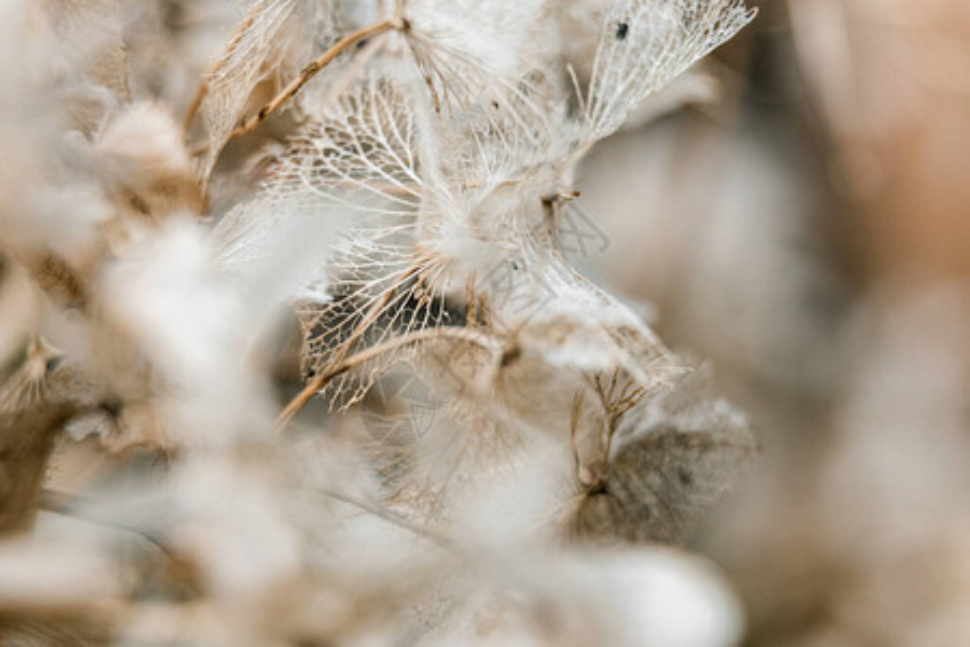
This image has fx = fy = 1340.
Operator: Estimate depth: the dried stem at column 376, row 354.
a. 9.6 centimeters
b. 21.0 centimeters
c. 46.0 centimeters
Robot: a.
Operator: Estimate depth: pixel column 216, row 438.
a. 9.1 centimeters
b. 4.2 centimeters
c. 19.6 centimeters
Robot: a.
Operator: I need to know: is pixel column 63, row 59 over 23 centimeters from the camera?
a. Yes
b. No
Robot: b.
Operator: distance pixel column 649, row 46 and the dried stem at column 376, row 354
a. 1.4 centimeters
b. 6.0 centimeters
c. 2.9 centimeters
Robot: c.
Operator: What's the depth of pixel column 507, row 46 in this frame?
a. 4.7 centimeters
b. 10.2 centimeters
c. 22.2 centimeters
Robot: b.
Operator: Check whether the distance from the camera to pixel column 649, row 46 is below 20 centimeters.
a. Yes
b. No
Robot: a.
